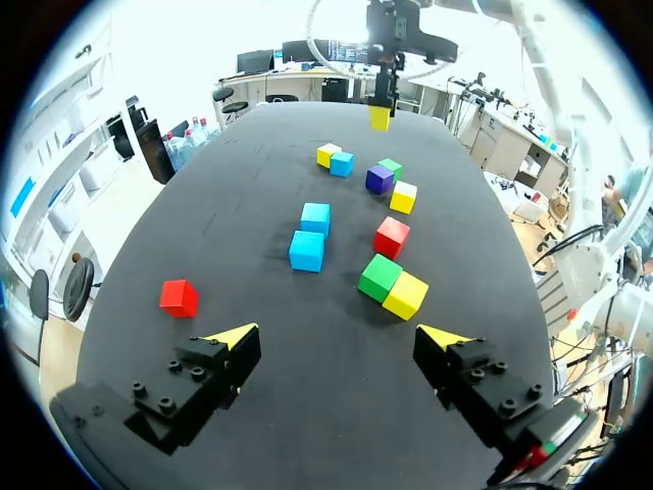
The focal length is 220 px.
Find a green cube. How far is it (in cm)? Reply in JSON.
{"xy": [380, 276], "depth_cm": 19.5}
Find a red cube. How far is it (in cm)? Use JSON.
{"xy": [391, 237], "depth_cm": 22.3}
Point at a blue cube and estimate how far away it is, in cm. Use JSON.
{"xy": [307, 245], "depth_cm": 21.1}
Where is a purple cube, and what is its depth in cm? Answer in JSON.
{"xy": [380, 179], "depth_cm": 29.2}
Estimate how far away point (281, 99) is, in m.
1.388
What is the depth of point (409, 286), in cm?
18.8
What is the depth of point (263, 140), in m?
0.426
